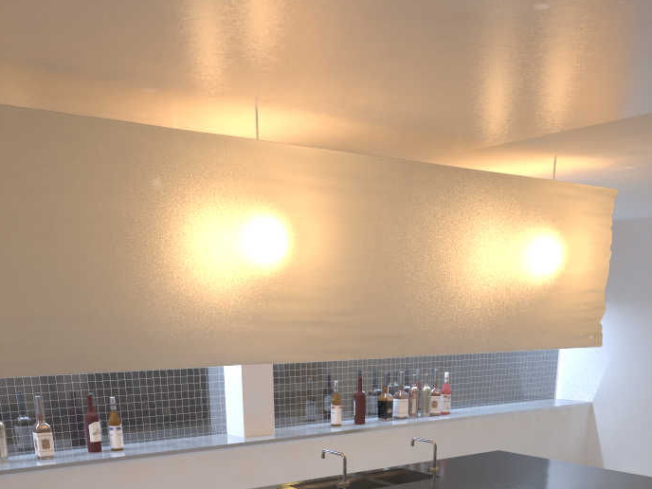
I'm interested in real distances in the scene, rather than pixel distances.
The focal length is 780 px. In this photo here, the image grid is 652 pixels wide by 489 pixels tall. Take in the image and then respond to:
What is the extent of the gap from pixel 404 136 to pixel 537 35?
710mm

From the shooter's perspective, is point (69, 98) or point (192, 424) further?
point (192, 424)

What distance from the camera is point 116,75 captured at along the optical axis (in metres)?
1.54

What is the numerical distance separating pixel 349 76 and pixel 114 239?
1.60 feet

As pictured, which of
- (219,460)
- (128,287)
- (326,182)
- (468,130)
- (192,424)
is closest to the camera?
(128,287)

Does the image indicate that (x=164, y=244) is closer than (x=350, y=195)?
Yes

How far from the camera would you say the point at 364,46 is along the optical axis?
140cm

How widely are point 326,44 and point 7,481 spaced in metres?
1.56

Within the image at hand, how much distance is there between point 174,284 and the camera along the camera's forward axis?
159 cm

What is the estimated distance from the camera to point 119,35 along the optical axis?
1342mm

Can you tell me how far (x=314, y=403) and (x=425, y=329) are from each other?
1287 millimetres

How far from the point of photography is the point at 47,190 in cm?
147

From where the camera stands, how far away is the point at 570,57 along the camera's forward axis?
4.78ft

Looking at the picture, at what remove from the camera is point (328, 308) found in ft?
5.91

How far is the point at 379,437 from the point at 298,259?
1.51m

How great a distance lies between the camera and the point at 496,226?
6.94ft

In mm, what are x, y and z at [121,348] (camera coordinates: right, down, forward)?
(-380, 179, 1510)

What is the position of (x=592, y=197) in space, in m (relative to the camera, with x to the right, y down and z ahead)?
(0.72, -0.11, 2.35)

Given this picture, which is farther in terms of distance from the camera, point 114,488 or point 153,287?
point 114,488

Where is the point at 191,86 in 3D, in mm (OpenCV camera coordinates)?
(-236, -251, 1615)

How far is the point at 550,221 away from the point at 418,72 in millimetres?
854

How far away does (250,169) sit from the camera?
5.61 ft

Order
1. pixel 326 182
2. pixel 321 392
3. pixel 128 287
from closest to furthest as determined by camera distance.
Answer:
pixel 128 287, pixel 326 182, pixel 321 392
